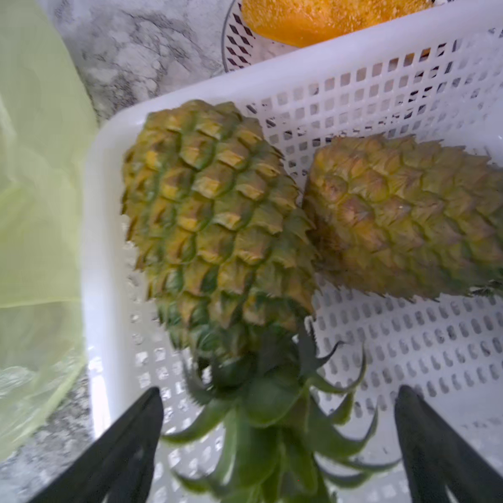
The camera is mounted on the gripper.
Could you estimate how far the white basket @ (96, 245) is from the fingertips of the gripper? Tell me briefly.
=> About 128 mm from the white basket @ (96, 245).
